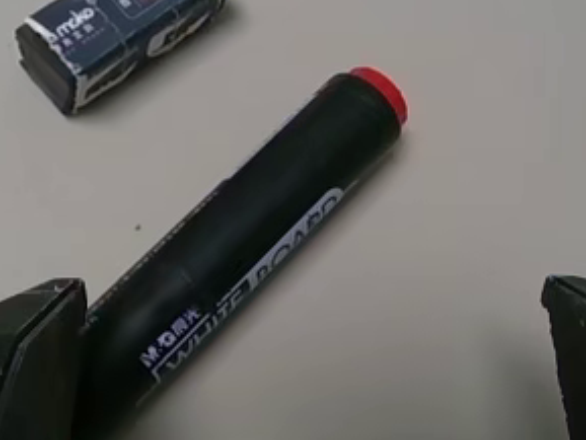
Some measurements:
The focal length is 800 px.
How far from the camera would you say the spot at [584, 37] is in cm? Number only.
18.8
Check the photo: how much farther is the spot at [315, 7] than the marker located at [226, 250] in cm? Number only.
3.3
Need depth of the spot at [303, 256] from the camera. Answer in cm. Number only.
15.8
